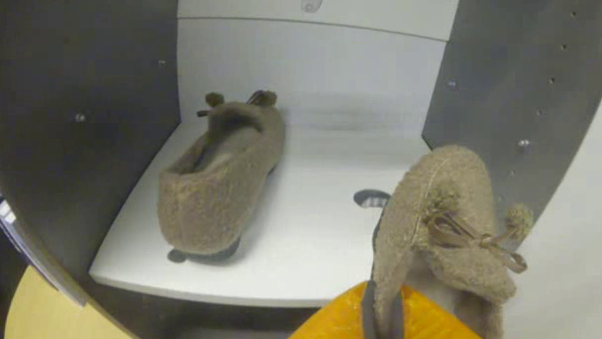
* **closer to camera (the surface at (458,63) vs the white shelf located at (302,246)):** The white shelf located at (302,246).
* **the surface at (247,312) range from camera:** 38.3 centimeters.
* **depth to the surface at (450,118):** 34.8 centimeters.
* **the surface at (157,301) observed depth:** 33.3 centimeters.
